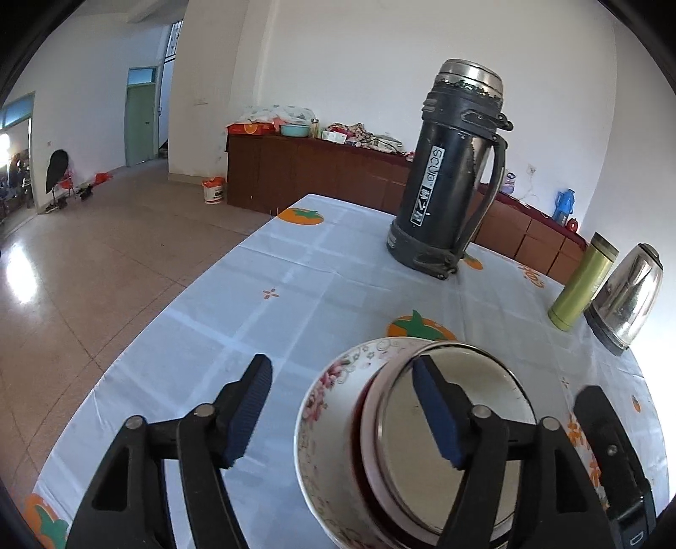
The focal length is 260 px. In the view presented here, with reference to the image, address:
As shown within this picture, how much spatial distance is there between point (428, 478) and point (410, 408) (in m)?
0.037

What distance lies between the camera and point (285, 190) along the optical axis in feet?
7.255

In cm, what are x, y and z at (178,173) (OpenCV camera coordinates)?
(-231.1, -167.2, 288.9)

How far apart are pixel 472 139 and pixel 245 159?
2395 millimetres

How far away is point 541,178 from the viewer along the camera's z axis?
171.8 centimetres

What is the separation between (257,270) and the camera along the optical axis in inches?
12.83

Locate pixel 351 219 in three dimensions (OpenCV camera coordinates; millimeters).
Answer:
(22, -144, 510)

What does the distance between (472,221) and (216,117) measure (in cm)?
321.5

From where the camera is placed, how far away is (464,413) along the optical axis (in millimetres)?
72

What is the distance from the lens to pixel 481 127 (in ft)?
0.817

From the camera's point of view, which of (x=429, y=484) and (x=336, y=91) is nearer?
(x=429, y=484)

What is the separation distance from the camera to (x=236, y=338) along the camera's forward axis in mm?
235

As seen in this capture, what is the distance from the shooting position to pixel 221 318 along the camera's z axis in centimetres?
25.0

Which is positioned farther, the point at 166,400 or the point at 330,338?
the point at 330,338

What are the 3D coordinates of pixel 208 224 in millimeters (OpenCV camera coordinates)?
(-1209, -608, 2107)

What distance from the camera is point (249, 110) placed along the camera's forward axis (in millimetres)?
2007

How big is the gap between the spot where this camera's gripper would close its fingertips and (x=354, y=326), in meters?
0.147

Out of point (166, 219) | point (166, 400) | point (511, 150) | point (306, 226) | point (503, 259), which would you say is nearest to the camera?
point (166, 400)

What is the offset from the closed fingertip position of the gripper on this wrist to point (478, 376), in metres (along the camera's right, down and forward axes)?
(0.083, 0.017, 0.003)

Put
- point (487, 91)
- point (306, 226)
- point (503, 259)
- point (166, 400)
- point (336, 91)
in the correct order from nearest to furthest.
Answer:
point (166, 400), point (487, 91), point (306, 226), point (503, 259), point (336, 91)

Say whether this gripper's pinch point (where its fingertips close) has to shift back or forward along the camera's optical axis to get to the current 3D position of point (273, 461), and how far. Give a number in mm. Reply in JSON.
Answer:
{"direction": "forward", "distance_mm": 23}

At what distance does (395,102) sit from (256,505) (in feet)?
8.443

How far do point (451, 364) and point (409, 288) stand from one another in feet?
0.748

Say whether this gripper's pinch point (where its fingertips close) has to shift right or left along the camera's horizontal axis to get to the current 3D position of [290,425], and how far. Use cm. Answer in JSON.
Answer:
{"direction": "left", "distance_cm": 3.8}

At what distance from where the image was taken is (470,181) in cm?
30.5

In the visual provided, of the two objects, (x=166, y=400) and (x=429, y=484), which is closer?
(x=429, y=484)

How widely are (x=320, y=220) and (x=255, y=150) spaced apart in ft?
6.846
